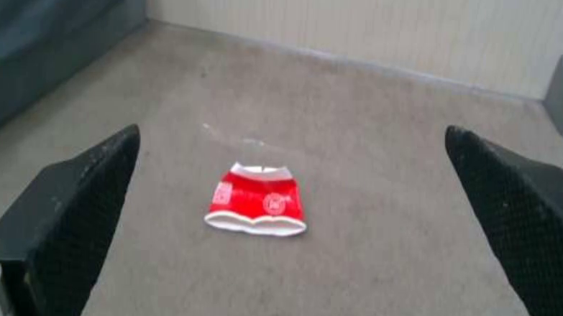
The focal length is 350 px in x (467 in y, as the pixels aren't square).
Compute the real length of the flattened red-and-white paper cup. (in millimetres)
about 155 millimeters
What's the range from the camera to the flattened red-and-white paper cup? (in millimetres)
about 603 millimeters
